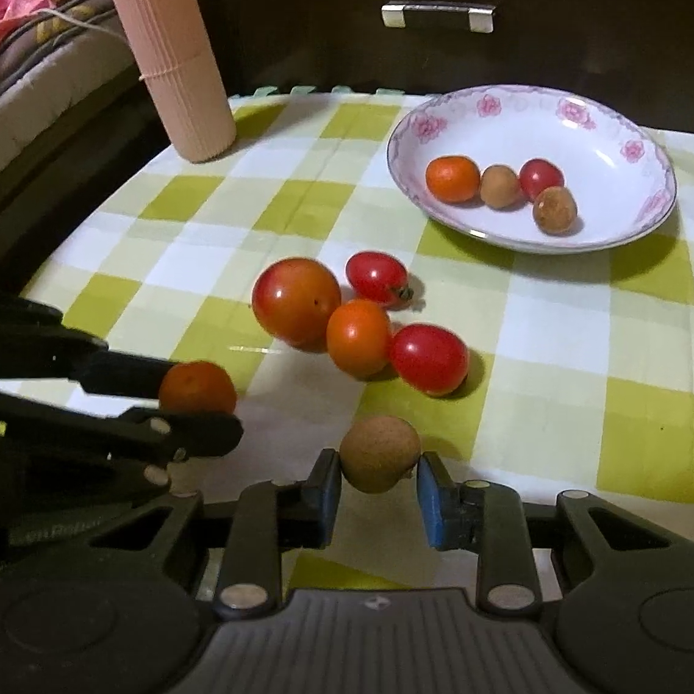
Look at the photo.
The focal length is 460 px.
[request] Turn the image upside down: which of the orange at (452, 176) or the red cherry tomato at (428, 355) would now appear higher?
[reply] the red cherry tomato
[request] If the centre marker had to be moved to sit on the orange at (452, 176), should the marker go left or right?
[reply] right
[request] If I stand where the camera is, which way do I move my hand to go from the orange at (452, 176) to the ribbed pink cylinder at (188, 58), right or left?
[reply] left
